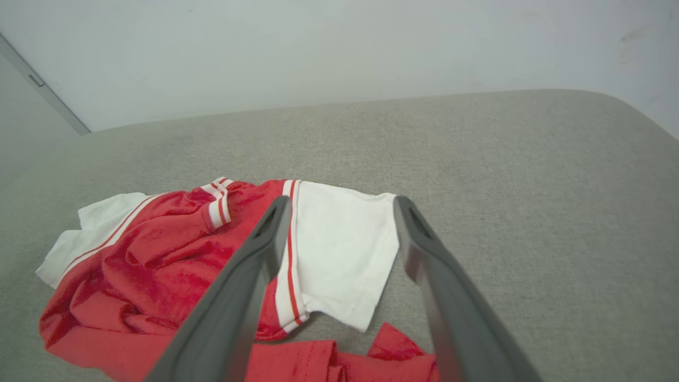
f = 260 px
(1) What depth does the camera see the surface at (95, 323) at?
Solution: 0.196 metres.
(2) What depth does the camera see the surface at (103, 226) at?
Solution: 0.302 metres.
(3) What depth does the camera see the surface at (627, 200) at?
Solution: 0.226 metres.
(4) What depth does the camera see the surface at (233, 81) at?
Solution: 0.613 metres.
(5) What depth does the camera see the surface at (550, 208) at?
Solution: 0.232 metres.
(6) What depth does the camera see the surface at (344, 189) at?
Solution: 0.273 metres.
